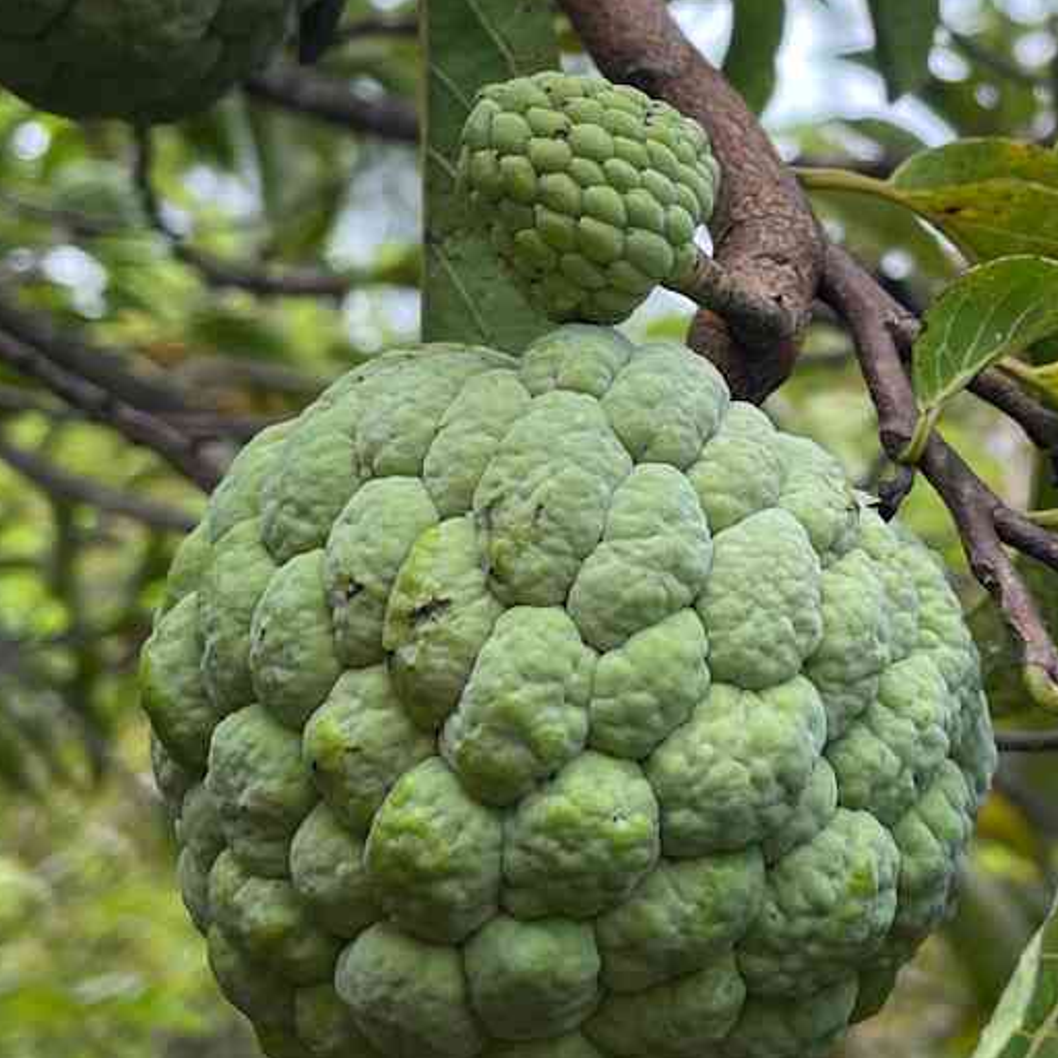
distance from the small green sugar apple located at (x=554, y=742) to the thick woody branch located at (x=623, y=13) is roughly 4 in
